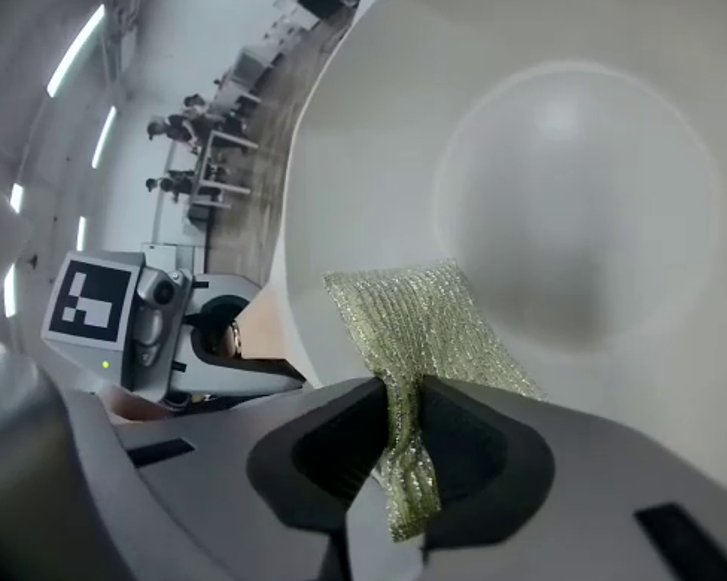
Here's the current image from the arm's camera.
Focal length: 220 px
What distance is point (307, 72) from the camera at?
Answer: 6.7 feet
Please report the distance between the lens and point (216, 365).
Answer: 0.5 feet
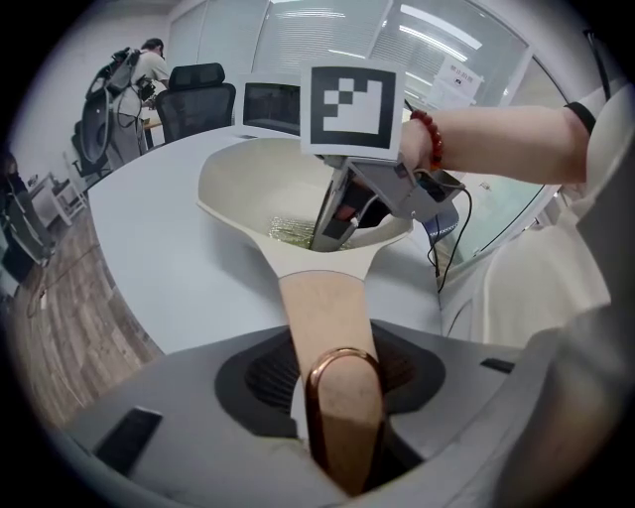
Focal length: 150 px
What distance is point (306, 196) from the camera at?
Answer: 1.0 feet
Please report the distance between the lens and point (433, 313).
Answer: 0.7 feet
